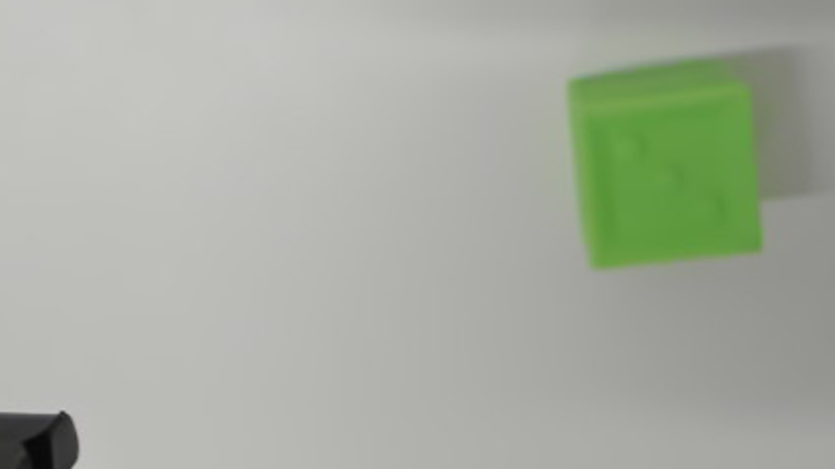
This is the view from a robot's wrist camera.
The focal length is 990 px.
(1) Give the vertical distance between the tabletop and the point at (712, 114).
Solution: 5 centimetres
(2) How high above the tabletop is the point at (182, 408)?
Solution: 0 centimetres
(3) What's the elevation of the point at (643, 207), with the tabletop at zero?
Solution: 5 centimetres
